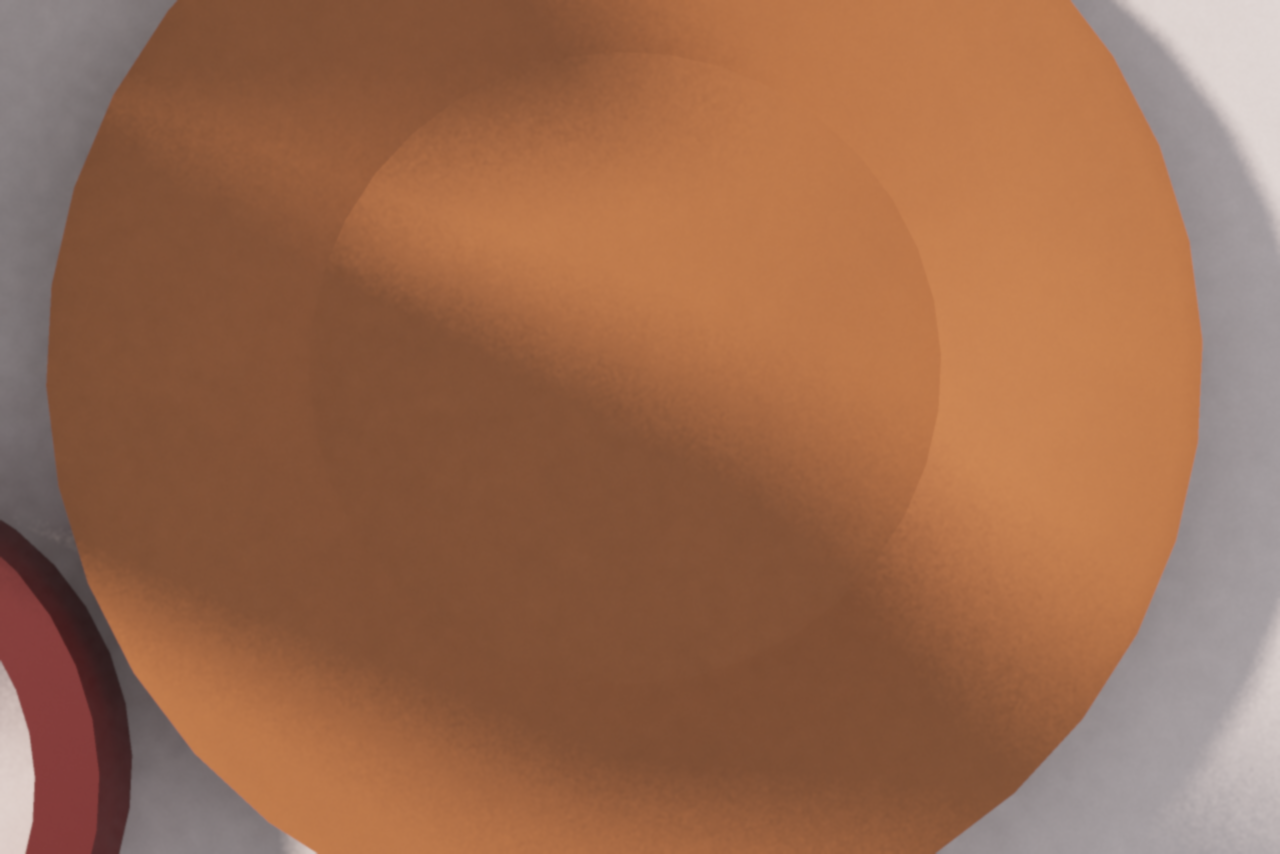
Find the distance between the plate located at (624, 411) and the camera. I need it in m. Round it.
0.39
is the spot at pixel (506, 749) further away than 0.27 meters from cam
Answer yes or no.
Yes
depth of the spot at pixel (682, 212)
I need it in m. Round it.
0.39
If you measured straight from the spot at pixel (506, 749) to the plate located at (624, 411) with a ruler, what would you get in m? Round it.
0.06
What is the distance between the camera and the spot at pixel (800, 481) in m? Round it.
0.39
